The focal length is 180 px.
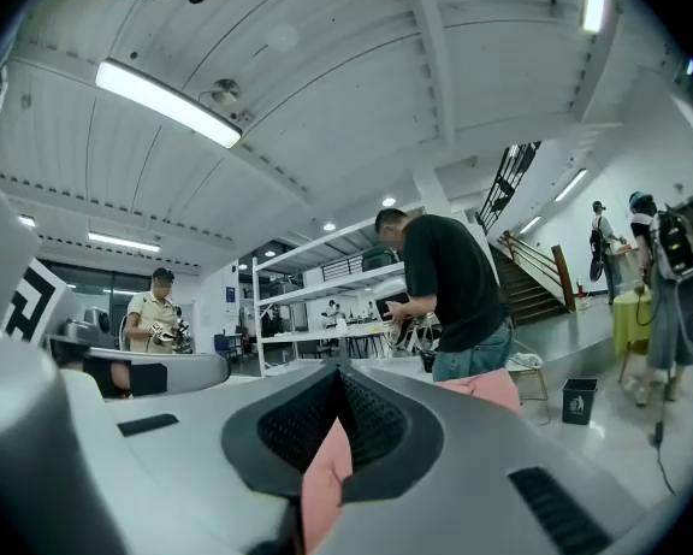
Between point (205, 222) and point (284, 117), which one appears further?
point (205, 222)

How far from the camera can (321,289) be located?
1.577 meters

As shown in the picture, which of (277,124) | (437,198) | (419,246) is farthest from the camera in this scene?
(437,198)

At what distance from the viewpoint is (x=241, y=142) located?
1378 mm

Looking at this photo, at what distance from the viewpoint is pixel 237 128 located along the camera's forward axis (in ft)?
3.279

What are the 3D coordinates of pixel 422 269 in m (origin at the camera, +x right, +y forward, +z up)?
(0.295, 0.670, 0.033)

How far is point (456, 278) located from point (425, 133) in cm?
192.2

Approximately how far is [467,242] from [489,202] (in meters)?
6.499

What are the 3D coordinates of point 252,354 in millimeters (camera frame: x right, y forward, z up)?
(-2770, 4726, -2268)

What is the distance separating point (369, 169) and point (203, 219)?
8.488 feet

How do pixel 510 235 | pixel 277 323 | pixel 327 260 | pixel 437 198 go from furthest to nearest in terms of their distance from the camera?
pixel 277 323, pixel 510 235, pixel 327 260, pixel 437 198

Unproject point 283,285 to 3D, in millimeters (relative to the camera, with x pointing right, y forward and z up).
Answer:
(-688, 1908, -92)

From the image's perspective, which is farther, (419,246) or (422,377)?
(422,377)

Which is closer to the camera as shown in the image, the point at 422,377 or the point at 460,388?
the point at 460,388

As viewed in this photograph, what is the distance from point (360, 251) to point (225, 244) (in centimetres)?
273.2

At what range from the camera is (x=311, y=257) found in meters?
1.943

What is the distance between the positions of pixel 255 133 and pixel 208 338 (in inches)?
183.57

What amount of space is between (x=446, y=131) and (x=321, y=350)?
3014 mm

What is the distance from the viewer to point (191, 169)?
142.2 cm

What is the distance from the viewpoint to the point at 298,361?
204.1 centimetres

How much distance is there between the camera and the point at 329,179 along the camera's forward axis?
7.281ft

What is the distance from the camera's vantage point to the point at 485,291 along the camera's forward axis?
61.5cm

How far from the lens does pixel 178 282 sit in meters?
3.497
